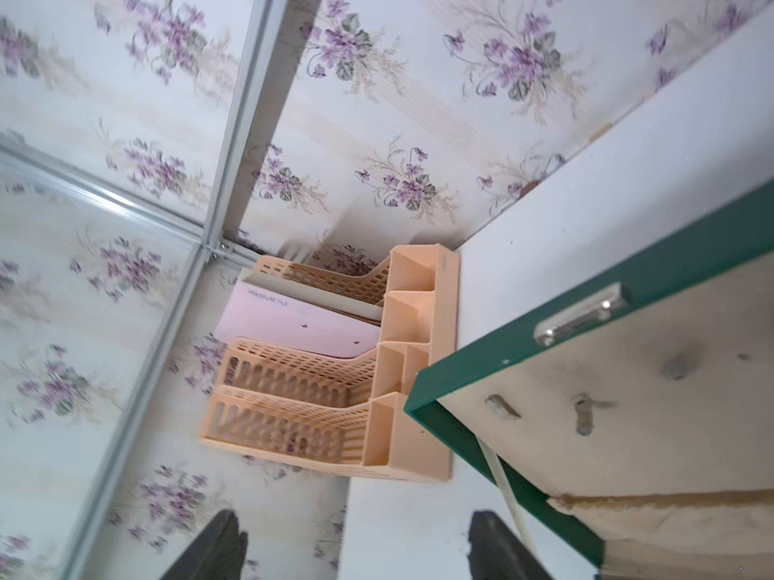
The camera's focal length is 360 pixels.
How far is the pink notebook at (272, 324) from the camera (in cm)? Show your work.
Actual span ≈ 22.0 cm
Edge pixels: (225, 309), (361, 353)
Apparent span = √((361 - 225)² + (353 - 309)²) = 143 px
Distance from the camera = focal length · actual span / apparent span = 360 · 22.0 / 143 = 55.4 cm
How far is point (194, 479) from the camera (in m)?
0.607
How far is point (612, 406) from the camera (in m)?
0.164
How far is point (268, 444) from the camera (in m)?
0.659
